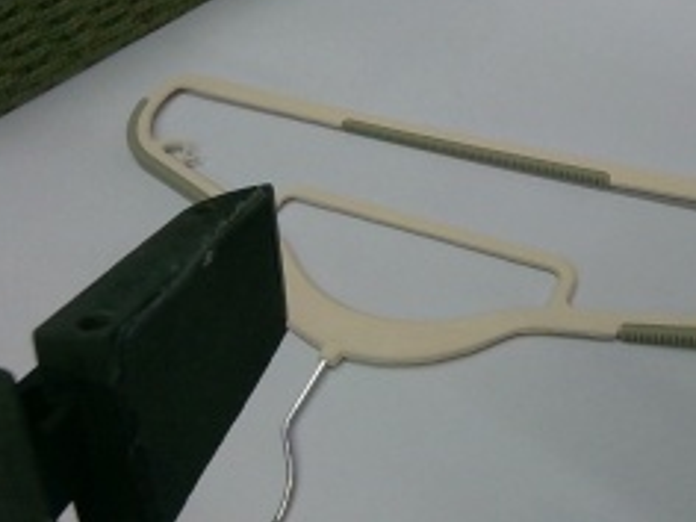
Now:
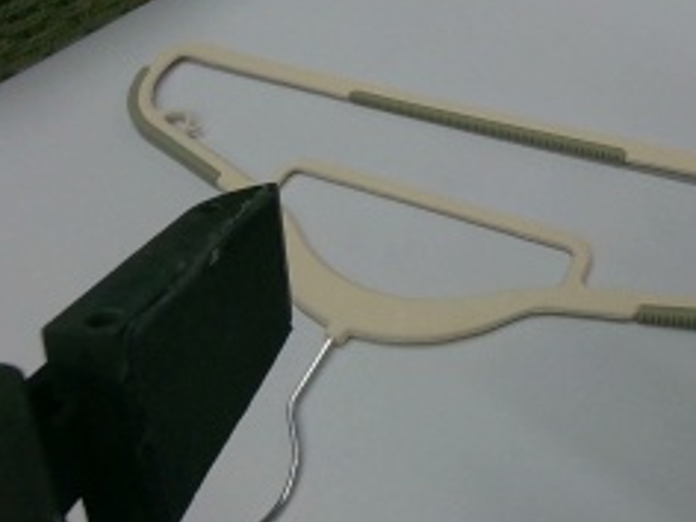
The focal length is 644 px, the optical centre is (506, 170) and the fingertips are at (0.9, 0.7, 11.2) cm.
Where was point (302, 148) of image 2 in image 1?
[296, 176]
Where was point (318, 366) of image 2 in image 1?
[312, 388]
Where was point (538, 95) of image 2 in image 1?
[525, 122]
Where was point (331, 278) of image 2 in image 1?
[325, 303]
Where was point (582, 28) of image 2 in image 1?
[568, 56]
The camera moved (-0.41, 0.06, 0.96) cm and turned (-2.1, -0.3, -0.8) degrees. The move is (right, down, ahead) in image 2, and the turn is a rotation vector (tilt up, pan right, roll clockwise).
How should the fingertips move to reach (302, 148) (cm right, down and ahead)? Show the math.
Match in image 1: (296, 176)
Lens distortion: small
Corrected for the turn = (296, 176) rotated by (2.1, 0.3, 0.8) degrees = (300, 149)
Shift in x = 300 − 302 = -2 px, too small to triangulate
Depth ≈ 31.4 cm
Right of the camera = (x − centre x) × depth ÷ focal length = (302 − 506) × 31.4 ÷ 644 = -9.9 cm
Down from the camera = (y − centre y) × depth ÷ focal length = (148 − 170) × 31.4 ÷ 644 = -1.1 cm
Offset = (right, down, depth) − fingertips = (-9.9, -1.1, 31.4) − (0.9, 0.7, 11.2) = (-10.8, -1.8, 20.2) cm
If I closed now, would that point be between the fingertips? no
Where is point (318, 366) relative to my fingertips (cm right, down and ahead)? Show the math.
Match in image 1: (312, 388)
Lens distortion: small
Corrected for the turn = (312, 388) rotated by (2.1, 0.3, 0.8) degrees = (315, 359)
Shift in y = 359 − 366 = -7 px, too small to triangulate
Depth ≈ 23.1 cm
Right of the camera = (x − centre x) × depth ÷ focal length = (318 − 506) × 23.1 ÷ 644 = -6.7 cm
Down from the camera = (y − centre y) × depth ÷ focal length = (366 − 170) × 23.1 ÷ 644 = 7.0 cm
Offset = (right, down, depth) − fingertips = (-6.7, 7.0, 23.1) − (0.9, 0.7, 11.2) = (-7.6, 6.3, 11.9) cm
If I closed now, would that point be between the fingertips? no
